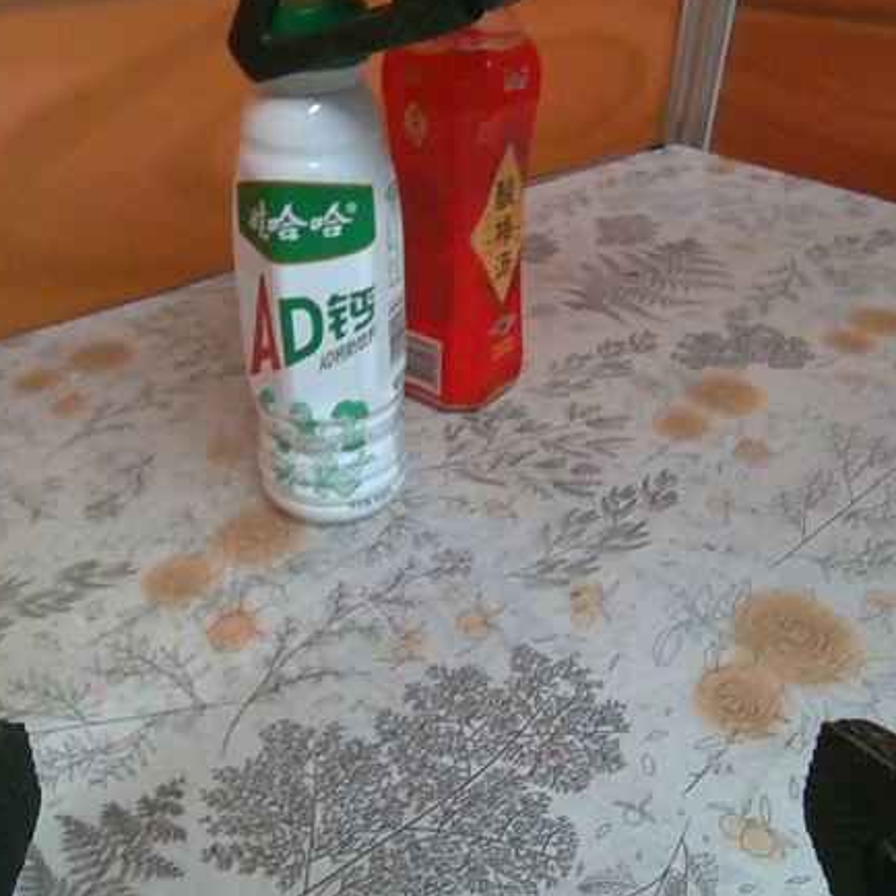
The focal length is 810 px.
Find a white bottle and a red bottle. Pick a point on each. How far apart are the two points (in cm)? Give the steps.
White bottle: at (314, 211), depth ≈ 26.9 cm
Red bottle: at (461, 91), depth ≈ 32.8 cm
Offset across the image ≈ 8.7 cm
Depth offset = 32.8 - 26.9 = 5.9 cm
Total distance = √(offset across the image² + depth offset²) = √(8.7² + 5.9²) = 10.5 cm
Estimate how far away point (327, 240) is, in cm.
27.4
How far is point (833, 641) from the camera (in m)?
0.30
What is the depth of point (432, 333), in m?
0.40
